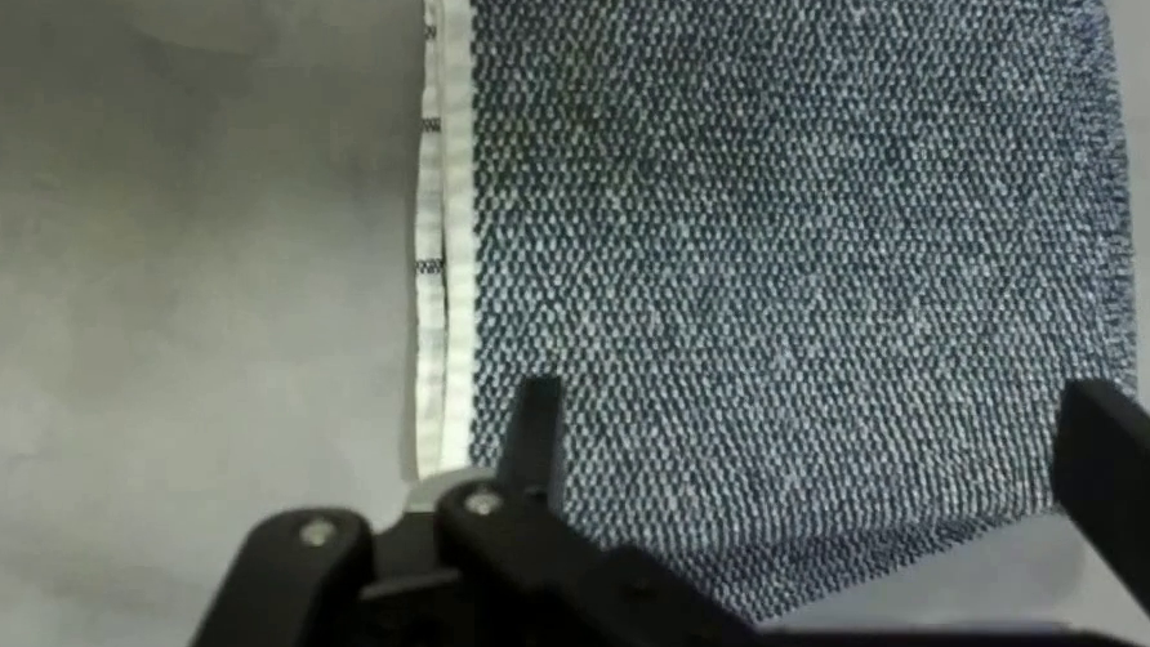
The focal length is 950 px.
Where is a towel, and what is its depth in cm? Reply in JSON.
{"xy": [774, 222], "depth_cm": 26.6}
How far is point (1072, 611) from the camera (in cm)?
32.0
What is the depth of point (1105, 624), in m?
0.325
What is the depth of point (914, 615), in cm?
30.3
